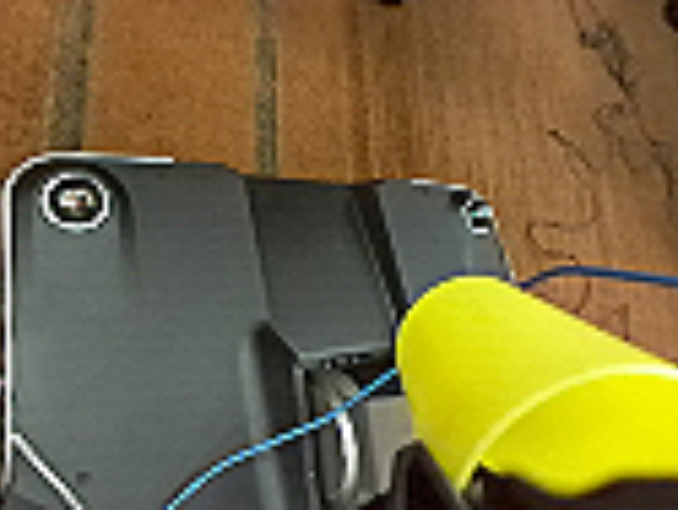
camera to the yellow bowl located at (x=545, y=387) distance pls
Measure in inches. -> approximately 5.0 inches
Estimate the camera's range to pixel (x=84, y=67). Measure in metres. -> approximately 0.759 metres
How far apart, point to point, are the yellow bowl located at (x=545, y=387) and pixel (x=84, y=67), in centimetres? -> approximately 83.6 centimetres
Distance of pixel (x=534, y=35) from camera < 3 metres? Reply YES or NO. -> YES
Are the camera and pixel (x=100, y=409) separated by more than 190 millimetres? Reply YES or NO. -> YES
